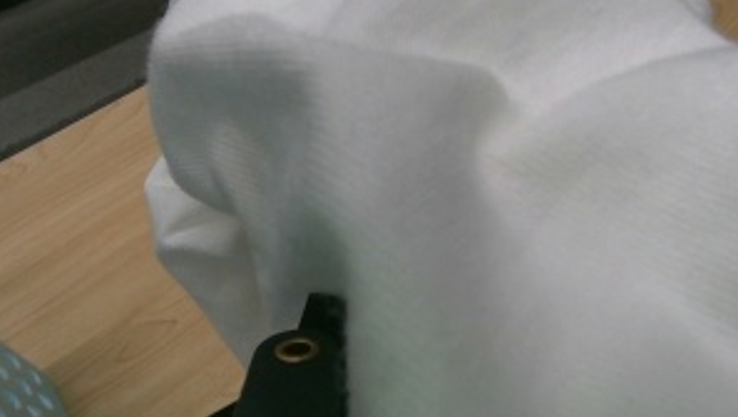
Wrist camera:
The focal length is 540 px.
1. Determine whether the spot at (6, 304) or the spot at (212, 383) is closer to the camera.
Between the spot at (6, 304) and the spot at (212, 383), the one closer to the camera is the spot at (212, 383).
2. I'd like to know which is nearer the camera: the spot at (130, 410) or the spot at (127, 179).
Of the spot at (127, 179) and the spot at (130, 410), the one nearer the lens is the spot at (130, 410).
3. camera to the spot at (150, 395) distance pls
The camera is separated from the spot at (150, 395) by 9.7 inches.
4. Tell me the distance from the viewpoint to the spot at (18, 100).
Along the camera's viewing axis, the spot at (18, 100) is 55.9 inches out.
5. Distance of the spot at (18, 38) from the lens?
The range from the camera to the spot at (18, 38) is 62.3 inches.
